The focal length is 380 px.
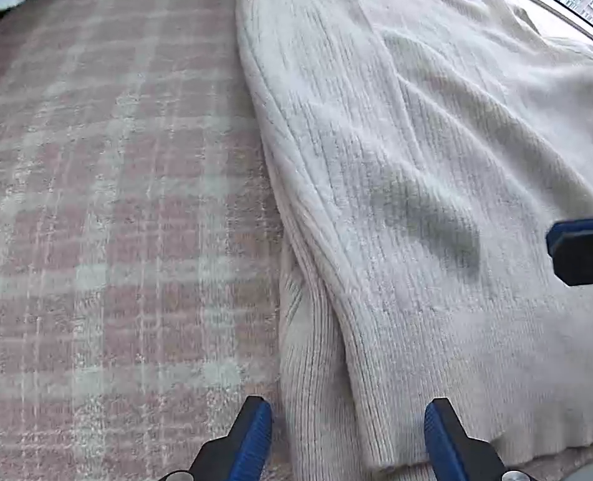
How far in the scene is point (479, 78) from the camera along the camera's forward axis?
251 mm

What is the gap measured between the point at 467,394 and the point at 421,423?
0.025 meters

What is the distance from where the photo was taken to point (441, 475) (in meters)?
0.083

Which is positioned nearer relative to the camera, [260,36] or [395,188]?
[395,188]

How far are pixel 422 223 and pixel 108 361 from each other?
13.0 cm

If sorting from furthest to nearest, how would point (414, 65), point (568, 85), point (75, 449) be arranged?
point (568, 85) → point (414, 65) → point (75, 449)

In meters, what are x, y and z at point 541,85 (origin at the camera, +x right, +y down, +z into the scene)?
(0.209, -0.151, 0.274)

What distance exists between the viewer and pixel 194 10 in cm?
22.8

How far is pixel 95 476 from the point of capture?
0.316 ft

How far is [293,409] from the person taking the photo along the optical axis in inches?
4.55

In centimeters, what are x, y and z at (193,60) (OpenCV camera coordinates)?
(-6.1, -10.5, 19.9)

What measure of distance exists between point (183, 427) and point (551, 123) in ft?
1.066

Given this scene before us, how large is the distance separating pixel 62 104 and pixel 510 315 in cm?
24.5

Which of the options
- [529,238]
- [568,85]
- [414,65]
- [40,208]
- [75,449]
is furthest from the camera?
[568,85]

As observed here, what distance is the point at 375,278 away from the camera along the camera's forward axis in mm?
133

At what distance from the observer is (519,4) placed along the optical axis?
1.575ft

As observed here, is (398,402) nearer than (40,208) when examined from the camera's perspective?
Yes

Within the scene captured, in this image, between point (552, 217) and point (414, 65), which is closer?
point (552, 217)

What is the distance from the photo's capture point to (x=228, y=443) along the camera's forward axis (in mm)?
88

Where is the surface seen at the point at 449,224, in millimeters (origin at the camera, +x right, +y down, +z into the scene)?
(63, -8, 152)

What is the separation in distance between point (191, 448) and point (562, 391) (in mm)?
166

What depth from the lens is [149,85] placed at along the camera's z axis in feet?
0.598

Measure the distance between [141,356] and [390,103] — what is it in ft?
0.550
